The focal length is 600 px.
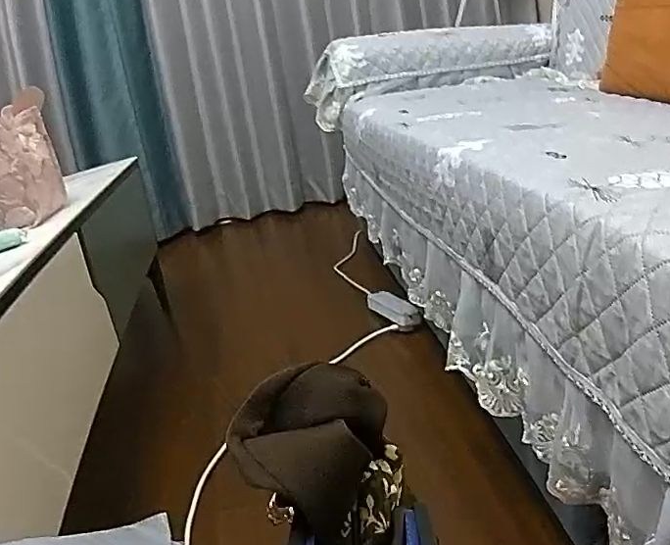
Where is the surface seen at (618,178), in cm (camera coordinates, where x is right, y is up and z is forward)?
(25.9, 9.5, 51.2)

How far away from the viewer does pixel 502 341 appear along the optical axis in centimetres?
64.5

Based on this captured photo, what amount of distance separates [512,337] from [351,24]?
1749 millimetres

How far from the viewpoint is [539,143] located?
71.4 centimetres

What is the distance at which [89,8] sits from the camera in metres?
1.815

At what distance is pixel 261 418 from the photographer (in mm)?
119

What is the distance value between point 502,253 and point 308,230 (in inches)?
55.02

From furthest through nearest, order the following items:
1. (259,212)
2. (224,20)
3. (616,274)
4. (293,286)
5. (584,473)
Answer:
(259,212) → (224,20) → (293,286) → (584,473) → (616,274)

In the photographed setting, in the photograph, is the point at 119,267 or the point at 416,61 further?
the point at 416,61

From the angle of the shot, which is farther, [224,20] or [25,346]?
[224,20]

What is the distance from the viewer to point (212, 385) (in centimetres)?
114.5

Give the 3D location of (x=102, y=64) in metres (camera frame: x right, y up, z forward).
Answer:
(-0.792, 0.743, 1.888)

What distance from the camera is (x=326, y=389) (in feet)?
0.391

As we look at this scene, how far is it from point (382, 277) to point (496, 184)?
0.871 meters

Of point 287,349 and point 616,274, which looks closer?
point 616,274

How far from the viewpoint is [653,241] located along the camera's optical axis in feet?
1.236

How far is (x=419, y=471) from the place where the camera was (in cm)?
81.2

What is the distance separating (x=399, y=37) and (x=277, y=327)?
89.7cm

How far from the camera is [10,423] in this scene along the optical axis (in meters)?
0.508

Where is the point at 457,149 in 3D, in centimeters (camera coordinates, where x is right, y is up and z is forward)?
(15.9, 16.5, 77.4)

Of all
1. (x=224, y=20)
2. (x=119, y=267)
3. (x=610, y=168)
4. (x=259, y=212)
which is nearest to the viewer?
(x=610, y=168)

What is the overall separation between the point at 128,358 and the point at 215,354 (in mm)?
231

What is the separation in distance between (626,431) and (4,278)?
62.5 centimetres
